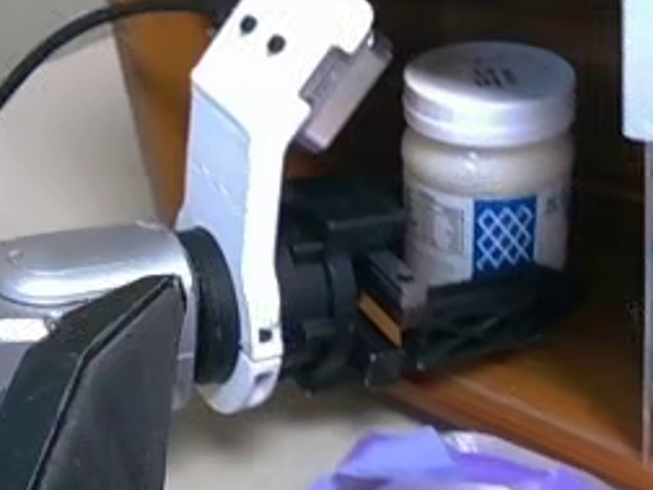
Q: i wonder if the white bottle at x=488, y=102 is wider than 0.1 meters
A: no
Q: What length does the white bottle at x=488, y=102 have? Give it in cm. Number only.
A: 7.0
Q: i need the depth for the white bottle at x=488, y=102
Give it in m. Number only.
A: 0.279
